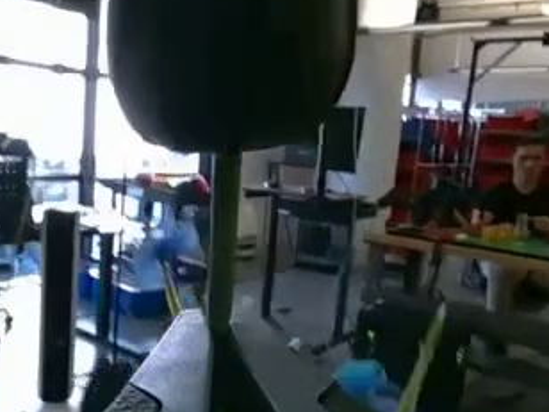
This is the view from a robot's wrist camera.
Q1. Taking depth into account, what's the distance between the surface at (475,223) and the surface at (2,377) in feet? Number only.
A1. 8.4

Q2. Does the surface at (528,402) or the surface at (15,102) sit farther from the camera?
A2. surface at (15,102)

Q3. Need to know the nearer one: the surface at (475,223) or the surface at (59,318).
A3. surface at (59,318)

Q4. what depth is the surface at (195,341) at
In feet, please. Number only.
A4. 0.3

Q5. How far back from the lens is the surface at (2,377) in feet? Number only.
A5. 9.0

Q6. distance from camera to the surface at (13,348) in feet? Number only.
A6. 10.2

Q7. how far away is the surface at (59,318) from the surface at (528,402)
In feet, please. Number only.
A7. 8.1

